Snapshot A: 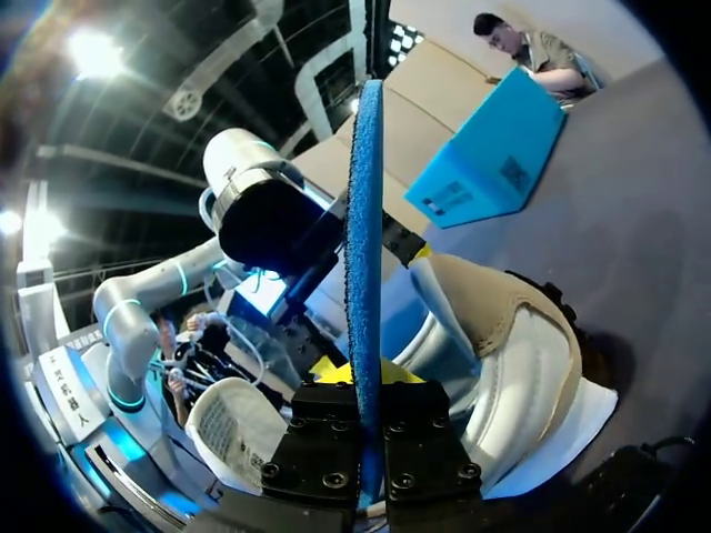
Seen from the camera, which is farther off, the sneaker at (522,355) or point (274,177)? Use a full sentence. Between the sneaker at (522,355) and point (274,177), the one lying at greater depth is point (274,177).
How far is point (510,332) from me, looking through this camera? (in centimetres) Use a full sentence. Point (510,332) is at a depth of 6.3 centimetres.
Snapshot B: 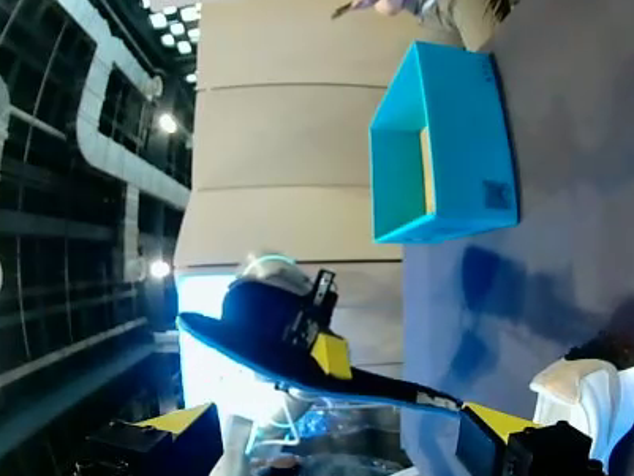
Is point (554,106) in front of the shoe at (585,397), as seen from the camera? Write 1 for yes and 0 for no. 0
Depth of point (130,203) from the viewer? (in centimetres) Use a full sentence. Point (130,203) lies at roughly 507.3 centimetres from the camera.
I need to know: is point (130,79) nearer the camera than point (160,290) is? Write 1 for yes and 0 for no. 1
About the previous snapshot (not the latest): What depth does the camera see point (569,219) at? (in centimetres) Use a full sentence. In camera coordinates, point (569,219) has a depth of 17.1 centimetres.
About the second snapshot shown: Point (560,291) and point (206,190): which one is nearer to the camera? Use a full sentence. From the camera's viewpoint, the closer of point (560,291) and point (206,190) is point (560,291).
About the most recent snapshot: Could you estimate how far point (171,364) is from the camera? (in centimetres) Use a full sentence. From the lens, point (171,364) is about 542.4 centimetres away.
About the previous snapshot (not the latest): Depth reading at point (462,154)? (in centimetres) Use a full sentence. The camera sees point (462,154) at a depth of 27.1 centimetres.
